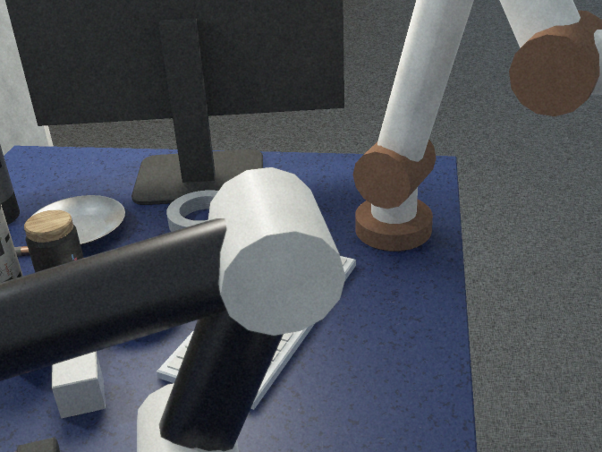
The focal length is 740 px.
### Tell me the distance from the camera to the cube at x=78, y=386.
About 0.808 meters from the camera.

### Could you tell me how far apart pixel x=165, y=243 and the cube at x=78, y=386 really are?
Just about 0.375 meters.

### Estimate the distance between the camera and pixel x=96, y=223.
Somewhere near 1.176 meters.

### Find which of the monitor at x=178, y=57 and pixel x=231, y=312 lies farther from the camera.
I'd go with the monitor at x=178, y=57.

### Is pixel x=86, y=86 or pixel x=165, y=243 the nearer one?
pixel x=165, y=243

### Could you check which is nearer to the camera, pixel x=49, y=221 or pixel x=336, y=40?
pixel x=49, y=221

